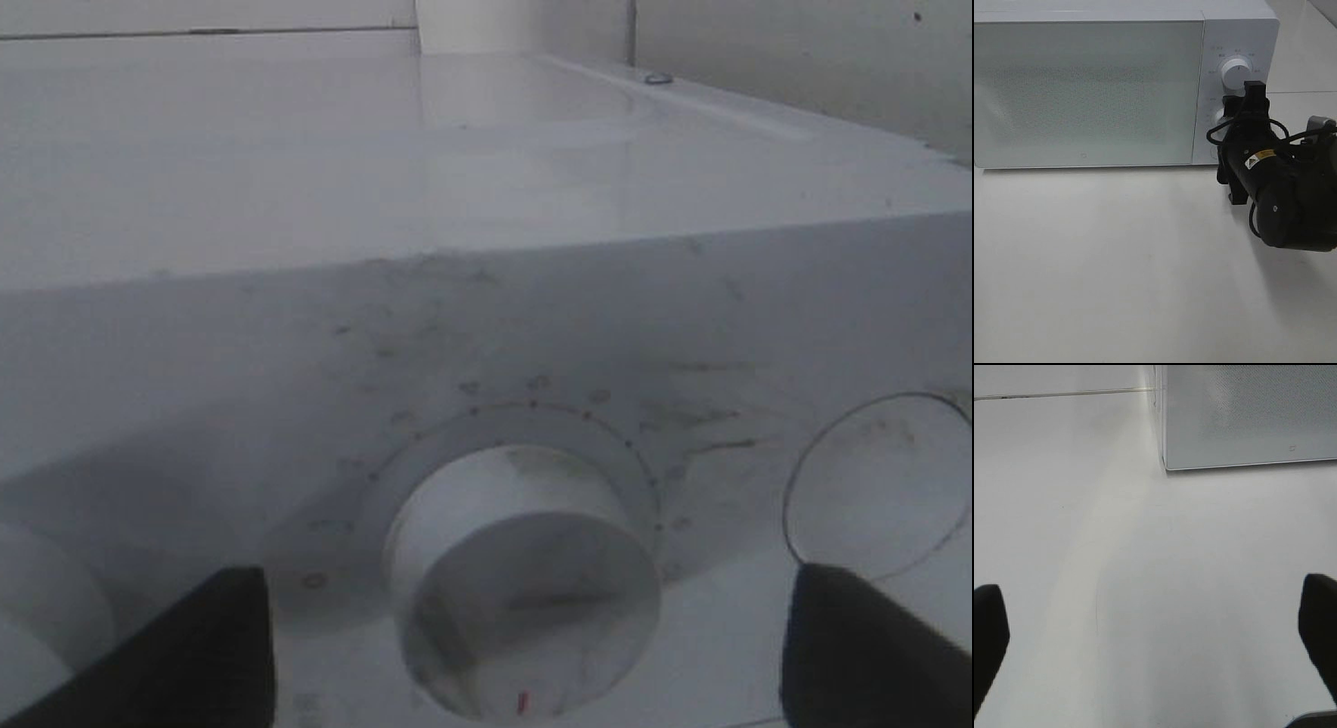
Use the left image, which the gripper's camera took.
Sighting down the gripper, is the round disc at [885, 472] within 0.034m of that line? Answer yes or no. No
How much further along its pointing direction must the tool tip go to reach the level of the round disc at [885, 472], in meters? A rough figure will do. 0.03m more.
